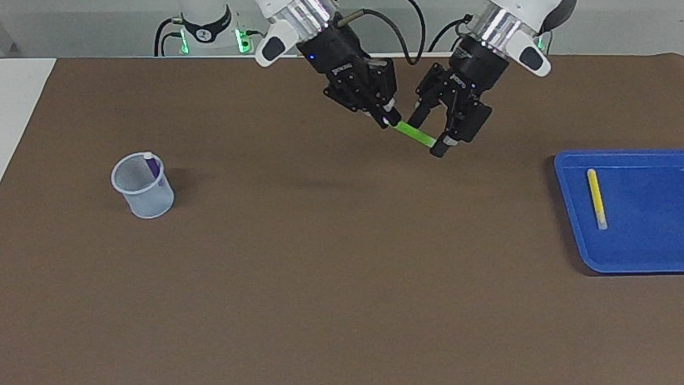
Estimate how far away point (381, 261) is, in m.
0.94
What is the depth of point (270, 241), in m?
0.96
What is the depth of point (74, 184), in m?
1.02
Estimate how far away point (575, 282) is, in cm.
91.7
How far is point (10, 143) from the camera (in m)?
1.07
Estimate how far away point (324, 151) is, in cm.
107.7
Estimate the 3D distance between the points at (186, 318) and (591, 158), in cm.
83.7
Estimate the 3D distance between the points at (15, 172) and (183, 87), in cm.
37.2
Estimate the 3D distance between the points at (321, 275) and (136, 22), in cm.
146.1
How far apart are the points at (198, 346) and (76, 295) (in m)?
0.24
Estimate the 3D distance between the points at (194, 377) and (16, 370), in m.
0.28
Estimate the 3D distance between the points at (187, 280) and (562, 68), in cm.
95.1
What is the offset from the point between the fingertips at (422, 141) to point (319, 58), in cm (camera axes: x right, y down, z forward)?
-14.6, -10.6, -10.7
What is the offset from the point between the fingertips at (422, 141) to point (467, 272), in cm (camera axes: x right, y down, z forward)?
9.7, 23.5, 14.5
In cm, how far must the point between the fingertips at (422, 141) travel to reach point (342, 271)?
30.0
